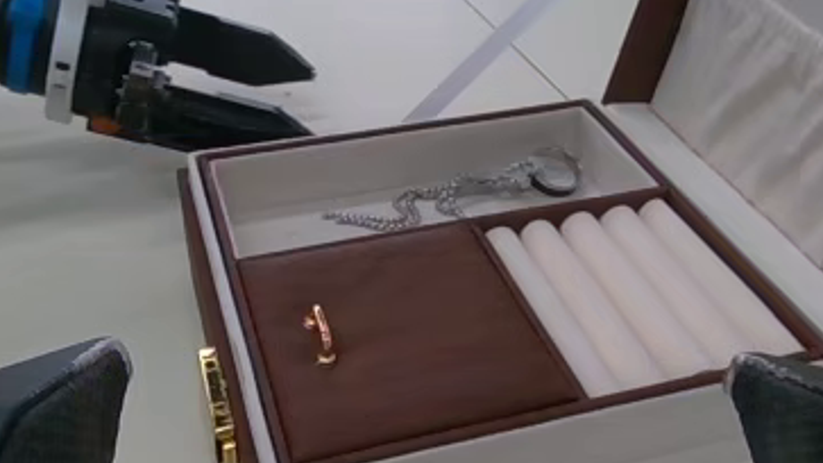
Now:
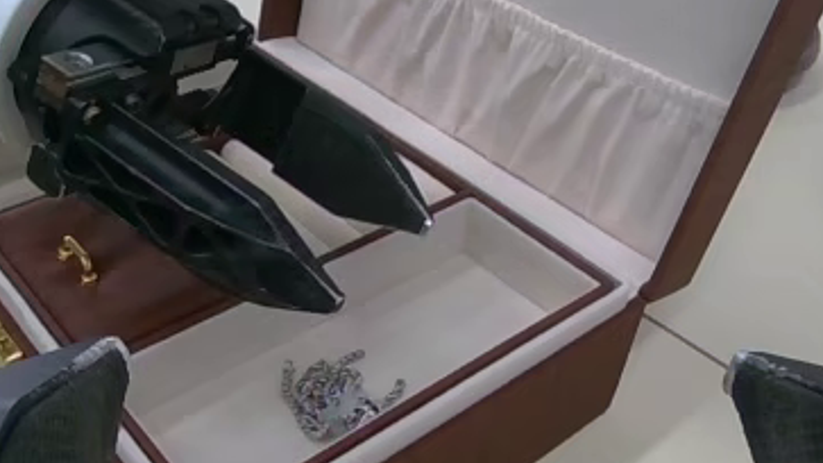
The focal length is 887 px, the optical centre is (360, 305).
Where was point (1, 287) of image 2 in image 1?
[236, 344]
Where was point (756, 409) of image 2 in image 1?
on the gripper
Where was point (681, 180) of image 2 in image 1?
out of view
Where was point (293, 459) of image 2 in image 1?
out of view
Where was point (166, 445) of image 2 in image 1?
out of view
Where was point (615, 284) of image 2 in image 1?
out of view
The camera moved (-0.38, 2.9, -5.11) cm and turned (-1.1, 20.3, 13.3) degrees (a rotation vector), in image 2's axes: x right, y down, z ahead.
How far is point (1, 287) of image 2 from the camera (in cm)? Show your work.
In image 1: (236, 344)
Lens distortion: small
Without the rotation = (236, 344) rotated by (1.1, -20.3, -13.3) degrees = (-101, 401)
Disparity in y = 401 - 287 = 114 px
Pixels from centre = 401 - 305 = 96 px
Depth = (focal length * move down - pixels from centre * move ahead) / disparity = (887 * 2.9 - 96 * (-5.11)) / 114 = (2572.3 - (-490.56)) / 114 = 3062.86 / 114 = 26.9 cm
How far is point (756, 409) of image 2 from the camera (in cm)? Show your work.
In image 1: it moves with the camera, so can't triangulate
Estimated depth: about 9.6 cm
